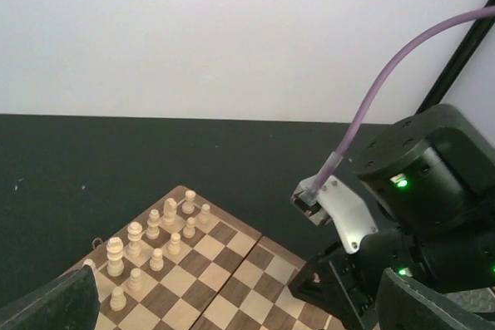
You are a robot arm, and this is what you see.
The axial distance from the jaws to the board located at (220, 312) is 18cm.
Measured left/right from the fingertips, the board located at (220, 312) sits 2cm left.
